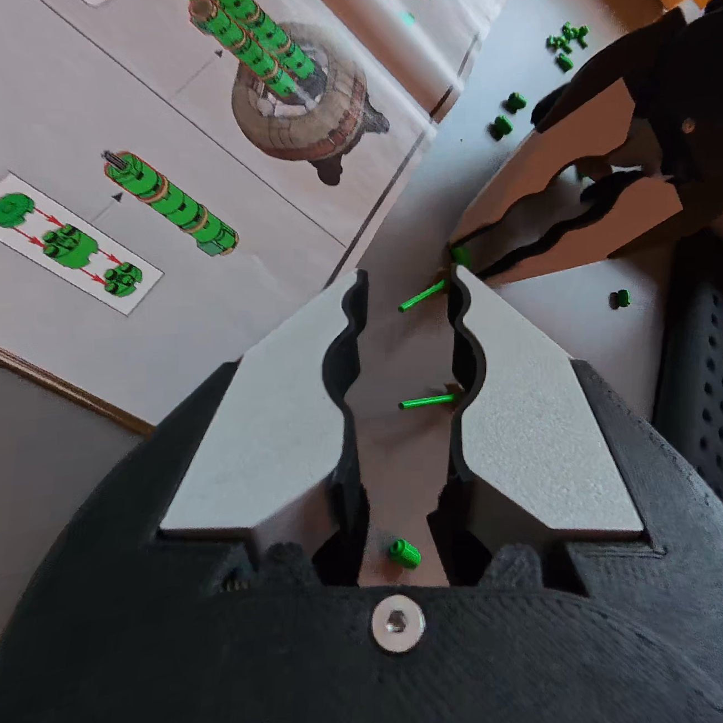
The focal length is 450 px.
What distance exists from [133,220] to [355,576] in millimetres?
146

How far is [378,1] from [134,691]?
26.4 centimetres

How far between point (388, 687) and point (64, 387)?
0.127m

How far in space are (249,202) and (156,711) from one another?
0.154 meters

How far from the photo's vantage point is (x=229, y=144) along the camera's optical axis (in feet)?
0.554

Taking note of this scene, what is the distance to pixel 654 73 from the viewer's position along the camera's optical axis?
16.6 cm

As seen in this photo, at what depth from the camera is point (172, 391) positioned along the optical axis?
0.153 metres

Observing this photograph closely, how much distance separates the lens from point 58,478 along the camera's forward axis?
137 mm

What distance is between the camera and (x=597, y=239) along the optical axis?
7.79 inches

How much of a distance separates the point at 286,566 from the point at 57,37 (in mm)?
178

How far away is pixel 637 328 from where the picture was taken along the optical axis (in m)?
0.298

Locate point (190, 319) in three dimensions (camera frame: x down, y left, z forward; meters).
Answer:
(-0.015, 0.056, 0.157)

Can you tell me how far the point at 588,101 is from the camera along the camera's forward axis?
0.570 feet

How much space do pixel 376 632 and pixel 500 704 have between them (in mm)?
14

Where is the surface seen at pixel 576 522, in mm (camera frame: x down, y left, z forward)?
(23, -31, 64)

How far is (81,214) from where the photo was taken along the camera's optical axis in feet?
0.474

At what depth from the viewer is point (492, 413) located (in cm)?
8.1

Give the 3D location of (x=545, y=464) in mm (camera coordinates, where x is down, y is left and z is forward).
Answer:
(16, -30, 72)
